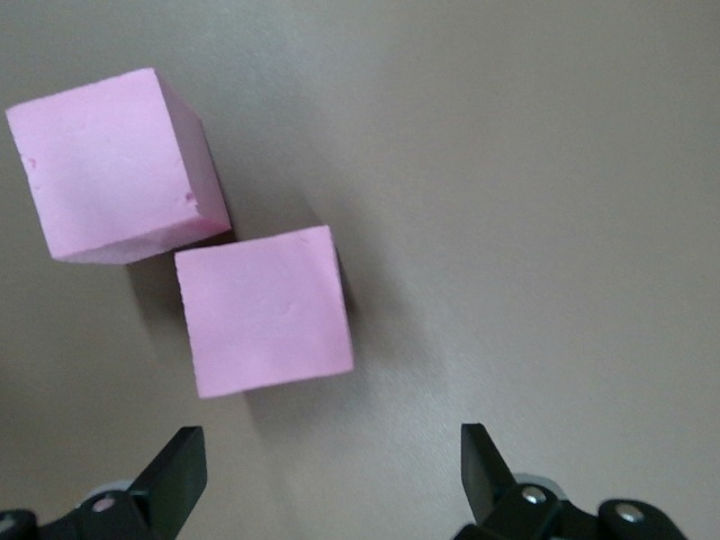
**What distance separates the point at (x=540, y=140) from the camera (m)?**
0.24 meters

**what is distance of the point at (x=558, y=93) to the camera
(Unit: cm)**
24 centimeters

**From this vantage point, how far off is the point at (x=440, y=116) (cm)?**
24 centimeters

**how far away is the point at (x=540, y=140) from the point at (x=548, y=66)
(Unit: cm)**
4 centimeters

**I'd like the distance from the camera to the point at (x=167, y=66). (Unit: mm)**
231 millimeters

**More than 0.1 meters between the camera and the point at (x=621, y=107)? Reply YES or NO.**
YES

